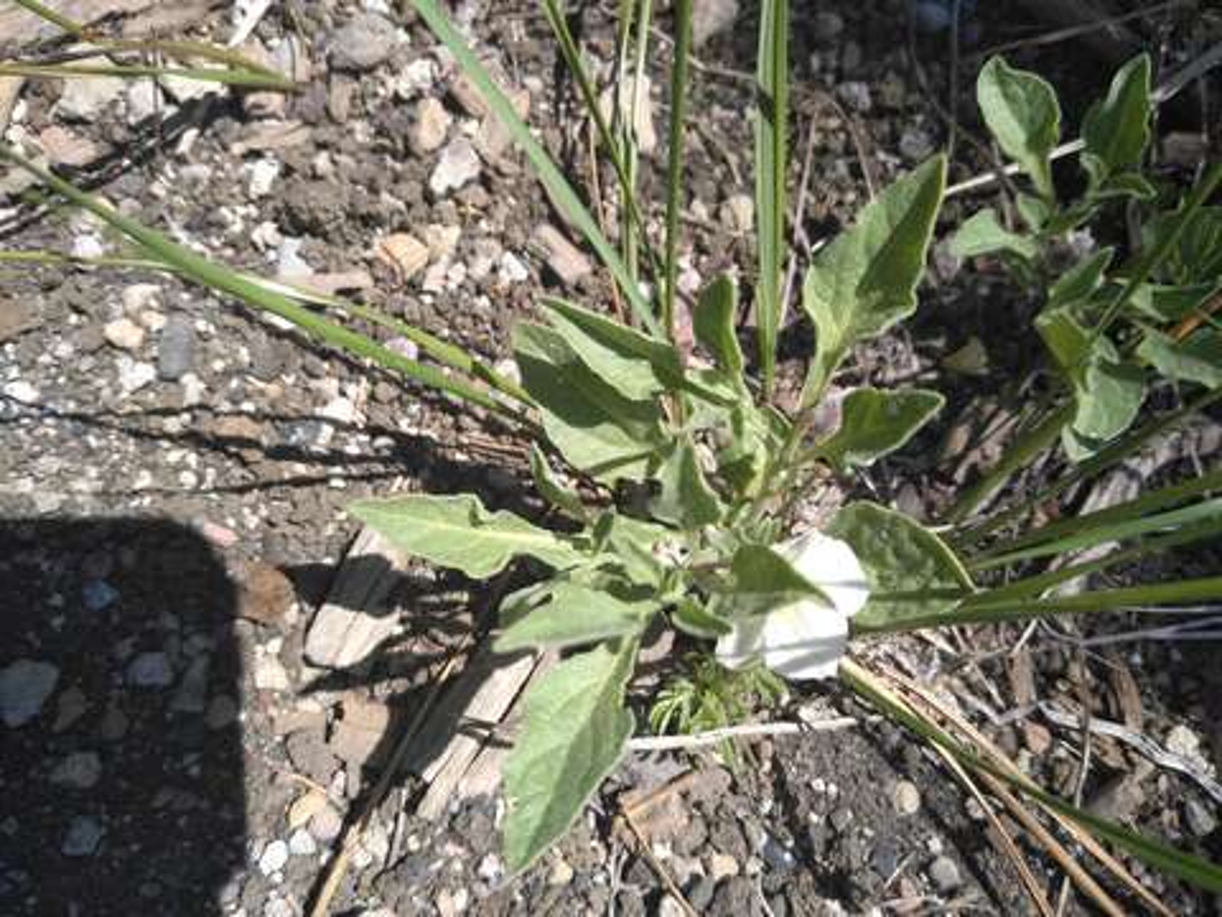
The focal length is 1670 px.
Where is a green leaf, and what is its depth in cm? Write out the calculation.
Location: (871, 271)
Opposite edges: (803, 403), (940, 156)
Size in pixels = √((940 - 803)² + (403 - 156)²) = 282 px
Real size ≈ 4.6 cm
Depth = focal length × real size / size in pixels = 1670 × 4.6 / 282 = 27.2 cm
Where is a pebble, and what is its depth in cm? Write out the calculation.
Location: (362, 44)
Opposite edges: (332, 62), (393, 24)
Size in pixels = √((393 - 332)² + (62 - 24)²) = 72 px
Real size ≈ 1.5 cm
Depth = focal length × real size / size in pixels = 1670 × 1.5 / 72 = 34.8 cm
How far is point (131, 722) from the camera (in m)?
0.303
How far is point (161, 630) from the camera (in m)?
0.309
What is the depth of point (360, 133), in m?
0.350
